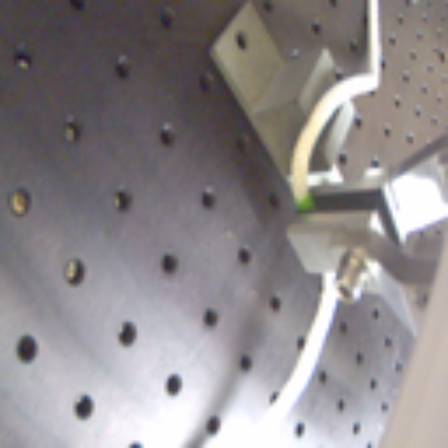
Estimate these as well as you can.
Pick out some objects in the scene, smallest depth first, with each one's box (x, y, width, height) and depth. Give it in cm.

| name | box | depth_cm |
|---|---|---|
| white tube | [290, 0, 92, 203] | 13.3 |
| metal bracket | [210, 4, 144, 171] | 14.6 |

